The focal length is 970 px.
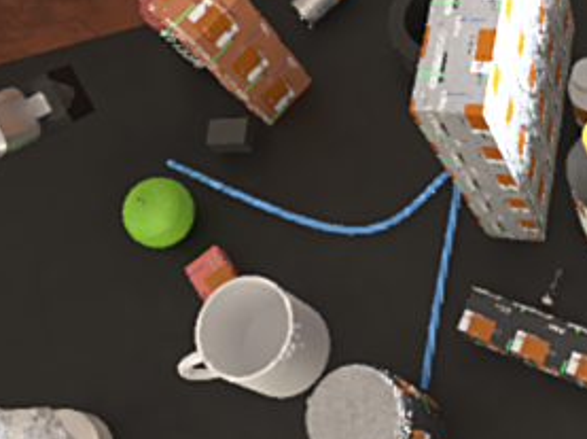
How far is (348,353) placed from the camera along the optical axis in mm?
931

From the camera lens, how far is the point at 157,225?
98.5 cm

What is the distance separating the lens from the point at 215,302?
0.898 meters

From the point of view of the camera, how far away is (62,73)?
0.995 m

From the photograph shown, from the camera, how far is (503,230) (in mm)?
885

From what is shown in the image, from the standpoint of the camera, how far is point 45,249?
3.589ft

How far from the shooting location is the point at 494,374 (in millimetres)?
874
